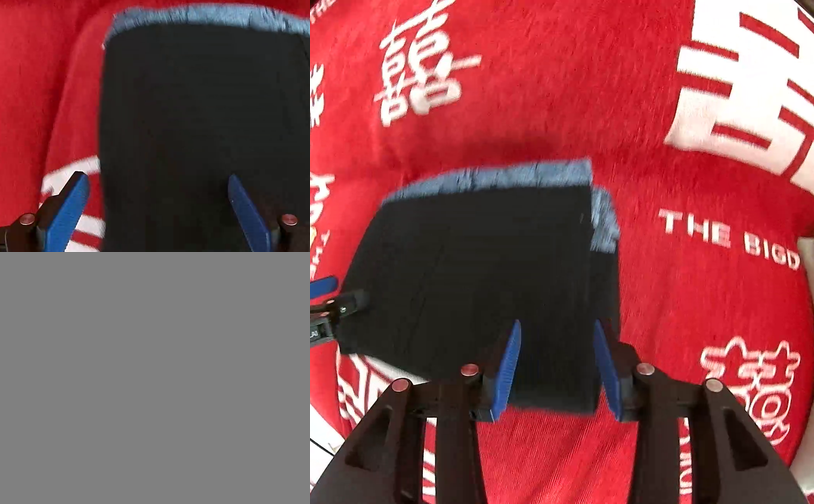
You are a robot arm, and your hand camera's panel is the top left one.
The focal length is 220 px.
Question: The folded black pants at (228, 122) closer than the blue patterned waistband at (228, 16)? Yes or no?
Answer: yes

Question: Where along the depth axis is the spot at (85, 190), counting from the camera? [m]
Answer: About 0.107 metres.

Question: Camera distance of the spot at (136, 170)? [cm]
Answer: The camera is 12.7 centimetres from the spot at (136, 170).

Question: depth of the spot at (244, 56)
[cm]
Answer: Maybe 14.4 centimetres.

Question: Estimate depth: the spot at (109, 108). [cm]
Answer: Close to 14.2 centimetres.

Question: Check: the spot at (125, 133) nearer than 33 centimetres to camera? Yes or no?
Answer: yes

